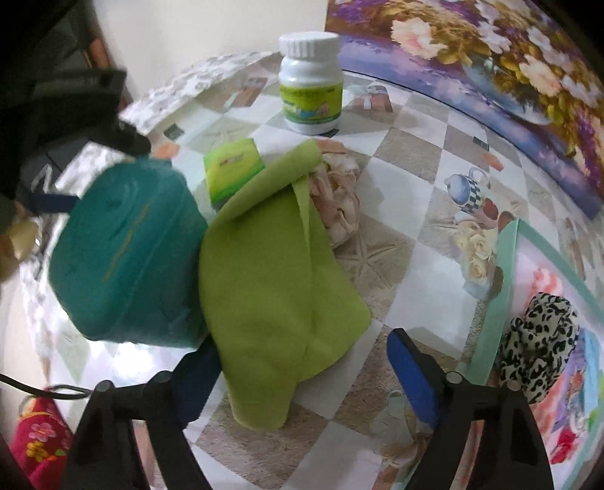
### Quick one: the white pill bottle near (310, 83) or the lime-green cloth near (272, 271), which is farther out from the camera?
The farther one is the white pill bottle.

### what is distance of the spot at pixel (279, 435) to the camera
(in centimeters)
The spot at pixel (279, 435) sits about 11.1 cm away.

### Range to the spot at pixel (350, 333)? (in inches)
I'd say 5.0 in.

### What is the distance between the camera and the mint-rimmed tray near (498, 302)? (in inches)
Estimated at 4.4 in.

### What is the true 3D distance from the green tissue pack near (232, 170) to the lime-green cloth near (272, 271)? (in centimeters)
Roughly 9.8 cm.

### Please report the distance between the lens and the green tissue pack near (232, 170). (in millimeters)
Looks like 159 mm.

